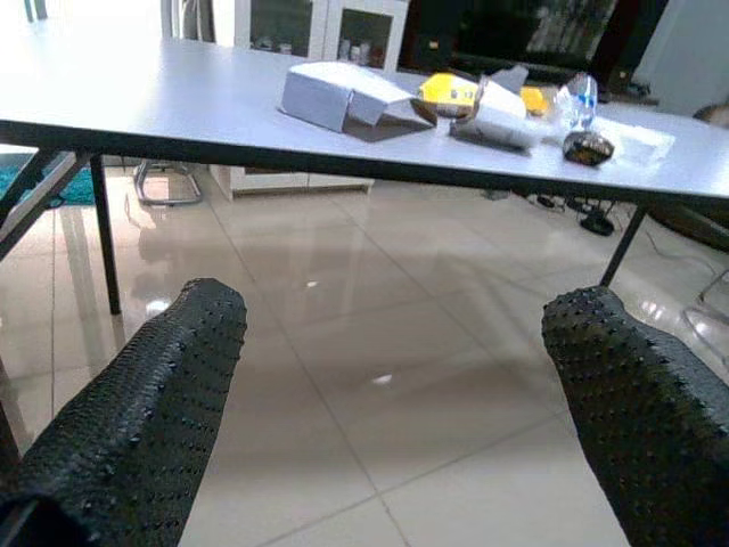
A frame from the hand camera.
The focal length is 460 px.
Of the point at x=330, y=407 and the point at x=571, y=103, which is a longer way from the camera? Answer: The point at x=330, y=407, by depth.
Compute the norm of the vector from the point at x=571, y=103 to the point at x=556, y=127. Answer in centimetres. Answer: About 4 centimetres, straight-line.
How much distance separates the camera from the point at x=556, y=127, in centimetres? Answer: Roughly 65 centimetres.
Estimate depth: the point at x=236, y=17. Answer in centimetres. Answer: 144 centimetres or so.
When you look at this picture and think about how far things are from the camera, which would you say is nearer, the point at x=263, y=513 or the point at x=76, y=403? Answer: It's the point at x=76, y=403.
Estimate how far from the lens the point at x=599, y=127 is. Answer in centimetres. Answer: It's roughly 68 centimetres from the lens.
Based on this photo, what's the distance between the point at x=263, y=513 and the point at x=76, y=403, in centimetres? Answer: About 88 centimetres apart.
